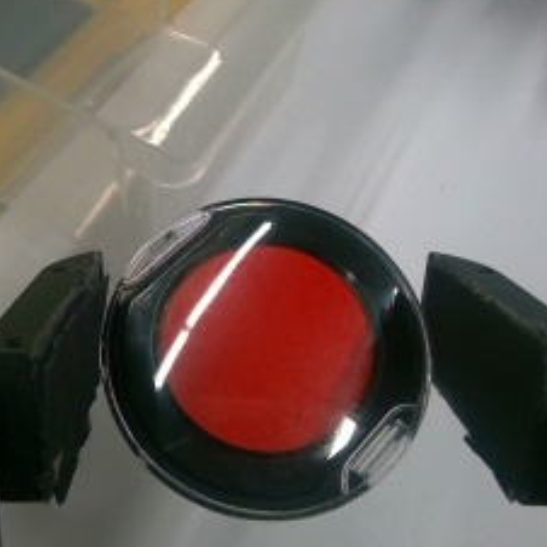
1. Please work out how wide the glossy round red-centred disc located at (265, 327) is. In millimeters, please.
Edge to edge, the glossy round red-centred disc located at (265, 327) spans 34mm.
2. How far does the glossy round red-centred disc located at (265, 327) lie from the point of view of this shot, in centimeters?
The glossy round red-centred disc located at (265, 327) is at a depth of 8.7cm.
